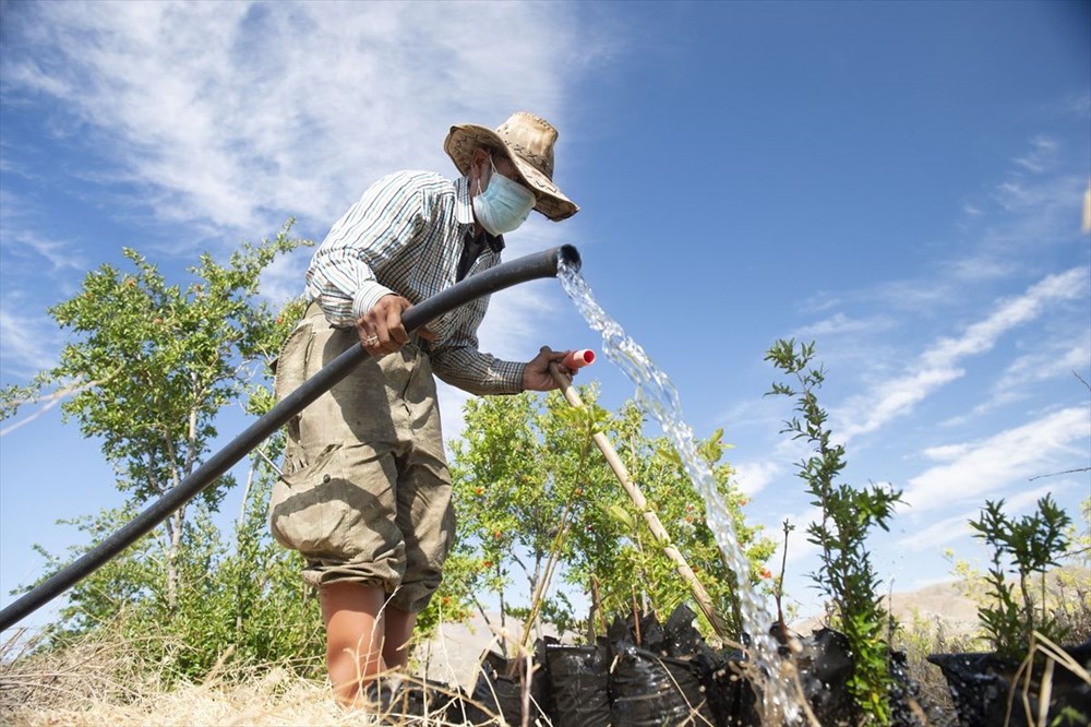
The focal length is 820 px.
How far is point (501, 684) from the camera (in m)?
2.52
